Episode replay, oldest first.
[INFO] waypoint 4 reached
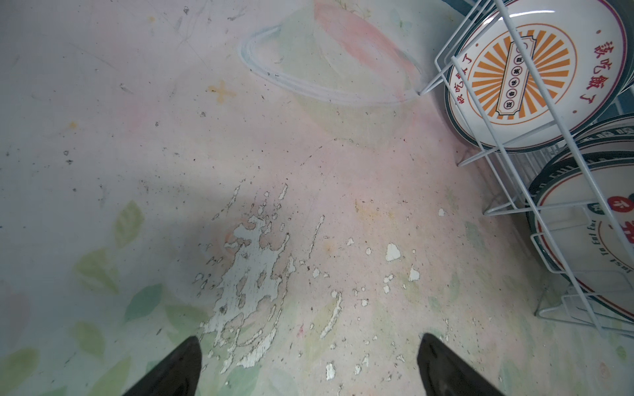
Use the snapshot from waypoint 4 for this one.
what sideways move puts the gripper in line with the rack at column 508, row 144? right 0.261 m
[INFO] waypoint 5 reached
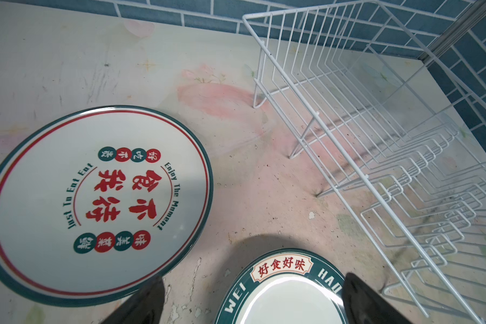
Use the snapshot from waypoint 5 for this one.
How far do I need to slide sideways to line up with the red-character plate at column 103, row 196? left 0.162 m
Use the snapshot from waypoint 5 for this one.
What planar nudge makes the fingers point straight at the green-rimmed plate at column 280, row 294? right 0.037 m, then down 0.136 m
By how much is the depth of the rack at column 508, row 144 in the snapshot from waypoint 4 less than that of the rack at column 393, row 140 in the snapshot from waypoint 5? 0.104 m
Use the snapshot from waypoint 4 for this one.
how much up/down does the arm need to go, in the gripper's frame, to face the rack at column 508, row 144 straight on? up 0.037 m
